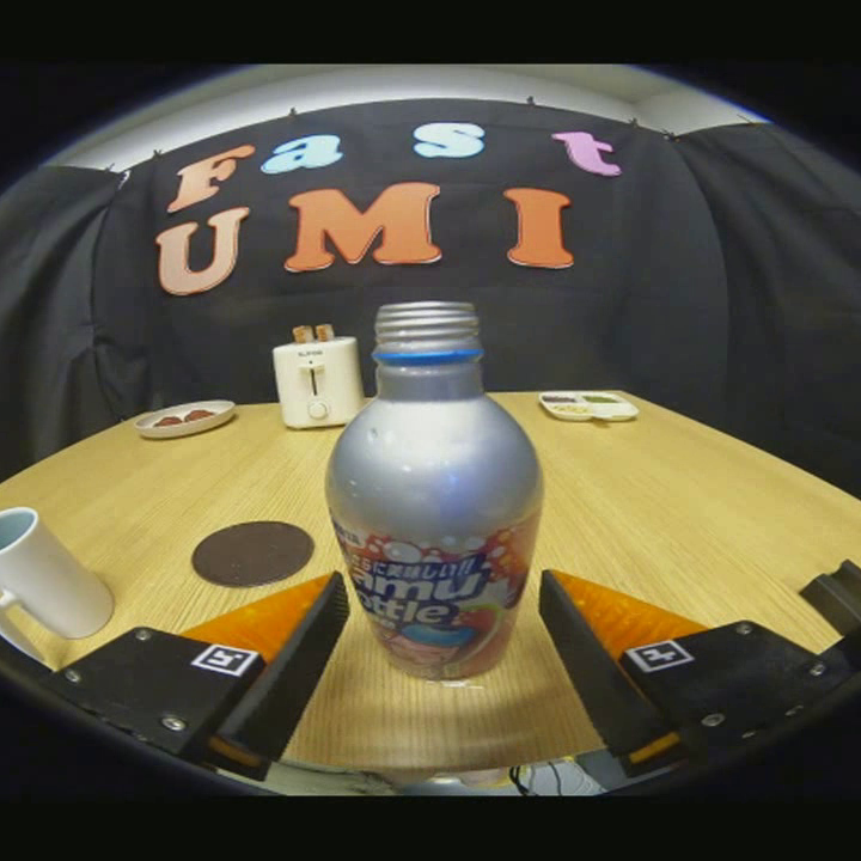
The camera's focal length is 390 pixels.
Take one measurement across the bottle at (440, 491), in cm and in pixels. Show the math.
Physical span ≈ 6.1 cm
Opposite edges: (327, 491), (542, 491)
Span in the image = 542 - 327 = 215 px
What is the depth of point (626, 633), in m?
0.092
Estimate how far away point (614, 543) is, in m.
0.258
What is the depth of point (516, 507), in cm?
10.3
